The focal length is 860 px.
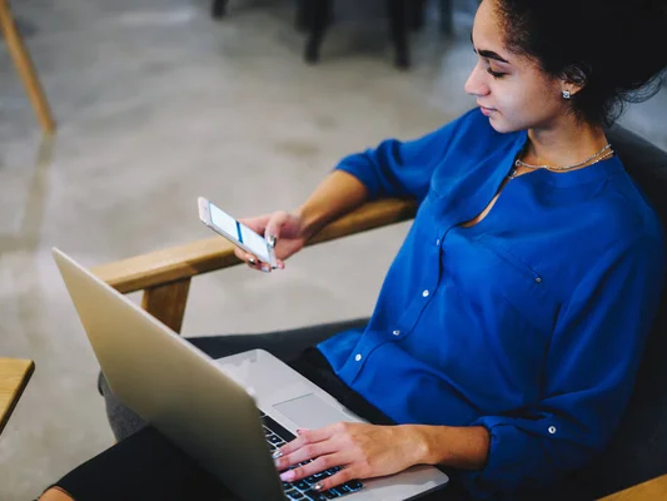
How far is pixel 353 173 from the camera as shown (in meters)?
1.50

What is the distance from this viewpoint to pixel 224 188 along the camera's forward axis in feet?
9.02

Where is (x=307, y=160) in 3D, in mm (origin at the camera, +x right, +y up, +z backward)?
(-88, 301, -2903)

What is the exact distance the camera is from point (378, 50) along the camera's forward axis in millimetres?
3716

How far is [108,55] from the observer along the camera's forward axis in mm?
3582

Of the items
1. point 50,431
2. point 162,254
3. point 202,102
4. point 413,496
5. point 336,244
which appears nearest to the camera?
point 413,496

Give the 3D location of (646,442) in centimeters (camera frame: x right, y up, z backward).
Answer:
(43, -26, -118)

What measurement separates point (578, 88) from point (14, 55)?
7.73 ft

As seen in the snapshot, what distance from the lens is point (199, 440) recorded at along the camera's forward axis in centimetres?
103

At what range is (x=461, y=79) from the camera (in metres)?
3.49

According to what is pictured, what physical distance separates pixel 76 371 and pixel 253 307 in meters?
0.49

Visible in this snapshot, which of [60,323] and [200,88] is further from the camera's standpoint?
[200,88]

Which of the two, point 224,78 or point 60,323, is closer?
point 60,323

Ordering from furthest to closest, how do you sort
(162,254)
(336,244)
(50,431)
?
1. (336,244)
2. (50,431)
3. (162,254)

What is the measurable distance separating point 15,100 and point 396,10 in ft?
4.95

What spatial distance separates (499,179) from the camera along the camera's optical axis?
1255 millimetres

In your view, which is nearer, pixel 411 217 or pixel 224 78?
pixel 411 217

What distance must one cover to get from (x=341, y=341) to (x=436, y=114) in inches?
77.8

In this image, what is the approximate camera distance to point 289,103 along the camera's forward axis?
3276 mm

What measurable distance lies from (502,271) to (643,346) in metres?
0.20

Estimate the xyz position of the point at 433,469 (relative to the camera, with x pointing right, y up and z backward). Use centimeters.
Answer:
(13, -28, -112)

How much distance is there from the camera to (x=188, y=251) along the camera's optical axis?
4.56 feet

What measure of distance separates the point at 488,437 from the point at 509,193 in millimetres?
343
